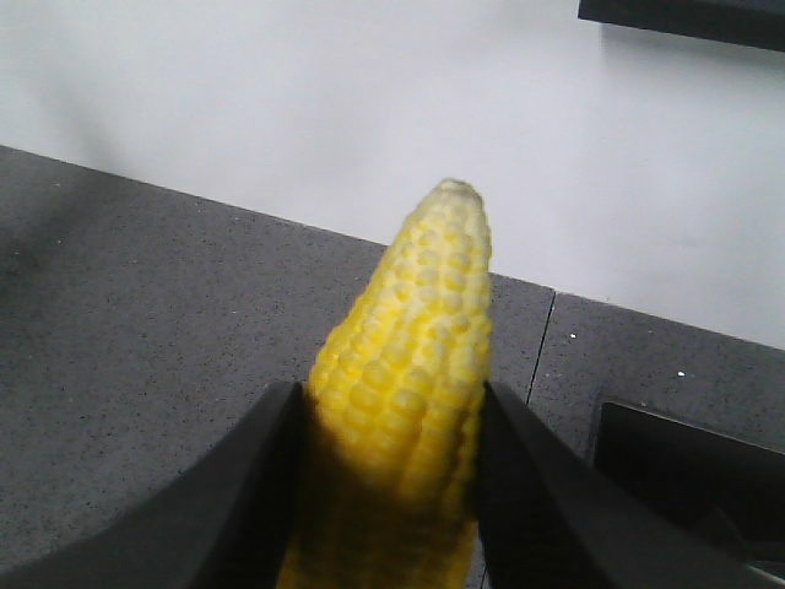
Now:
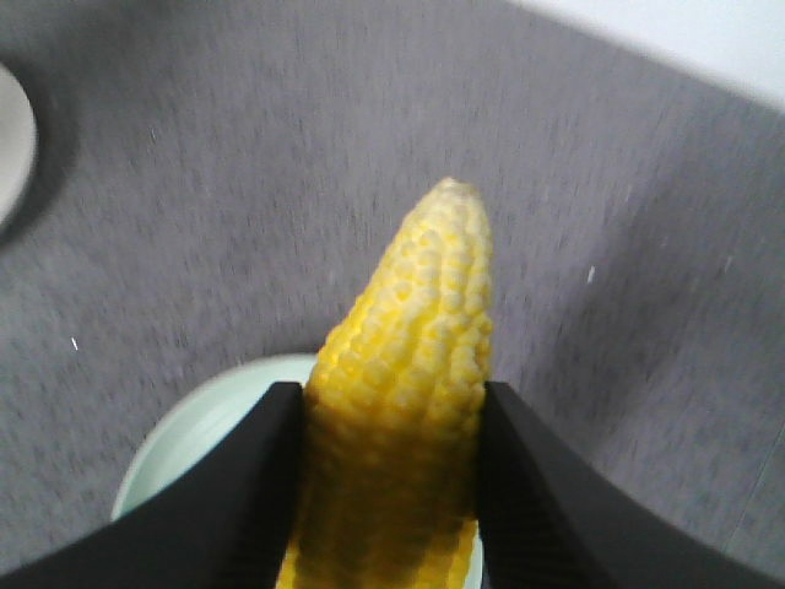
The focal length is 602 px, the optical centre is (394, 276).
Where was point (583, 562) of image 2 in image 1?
on the gripper
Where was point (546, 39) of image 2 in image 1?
[321, 258]
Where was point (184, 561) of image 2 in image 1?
on the gripper
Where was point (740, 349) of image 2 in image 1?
hidden
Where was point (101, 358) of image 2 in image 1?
out of view
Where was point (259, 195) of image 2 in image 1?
[113, 398]
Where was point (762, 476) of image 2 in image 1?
hidden
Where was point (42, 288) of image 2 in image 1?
out of view
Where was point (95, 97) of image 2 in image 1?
out of view
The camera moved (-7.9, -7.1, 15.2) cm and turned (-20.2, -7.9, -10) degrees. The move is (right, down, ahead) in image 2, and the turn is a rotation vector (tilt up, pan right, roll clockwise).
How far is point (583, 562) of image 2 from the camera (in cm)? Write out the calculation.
Match in image 1: it moves with the camera, so can't triangulate
Estimated depth ~ 6.3 cm
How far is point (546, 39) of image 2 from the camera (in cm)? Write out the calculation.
Match in image 1: (321, 258)
Lens distortion: small
Corrected for the turn = (321, 258) rotated by (20.2, 7.9, 10) degrees = (427, 29)
Disparity in x = 427 - 546 = -119 px
Pixels from centre = 427 - 394 = 33 px
Depth = (focal length * move right - pixels from centre * move ahead) / disparity = (602 * (-7.9) - 33 * 15.2) / (-119) = (-4755.8 - 501.6) / (-119) = -5257.4 / (-119) = 44.2 cm
